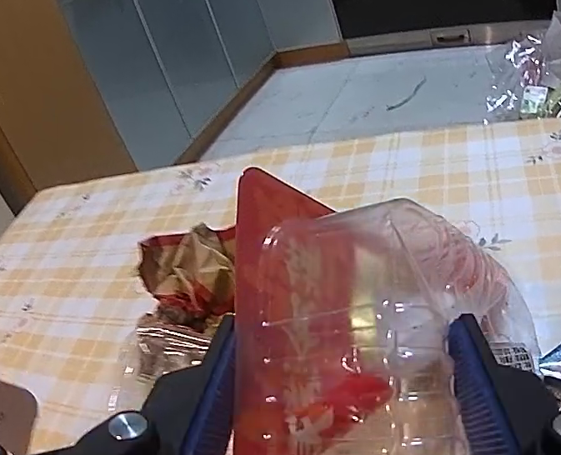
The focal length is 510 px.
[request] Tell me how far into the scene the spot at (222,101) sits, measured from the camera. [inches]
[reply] I'd estimate 74.0 inches.
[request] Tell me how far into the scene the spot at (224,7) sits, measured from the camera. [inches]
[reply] I'd estimate 72.9 inches.
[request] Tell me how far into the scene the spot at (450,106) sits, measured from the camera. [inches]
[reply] I'd estimate 61.0 inches.
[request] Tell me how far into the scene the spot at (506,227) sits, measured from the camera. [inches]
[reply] I'd estimate 15.8 inches.
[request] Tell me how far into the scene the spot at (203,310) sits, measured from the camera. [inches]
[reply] I'd estimate 14.1 inches.
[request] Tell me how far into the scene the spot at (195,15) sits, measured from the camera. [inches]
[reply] I'd estimate 67.0 inches.
